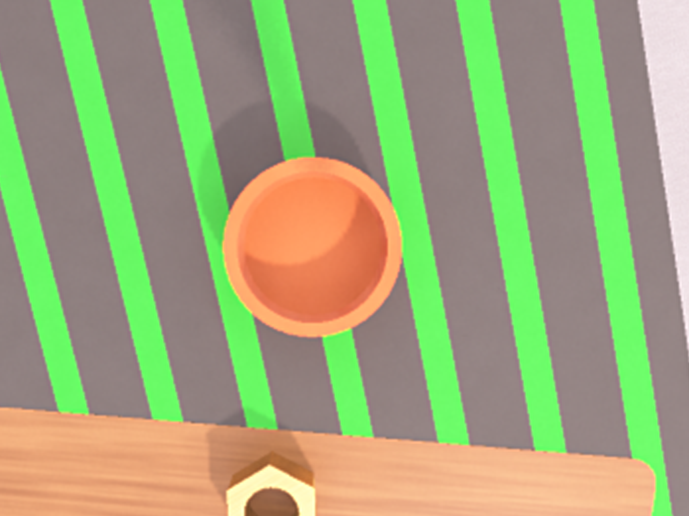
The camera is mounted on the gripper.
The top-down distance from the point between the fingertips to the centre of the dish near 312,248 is 68 millimetres.
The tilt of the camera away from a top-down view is 3 deg.
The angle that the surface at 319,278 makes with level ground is 0 deg.
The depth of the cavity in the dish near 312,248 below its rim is 18 millimetres.
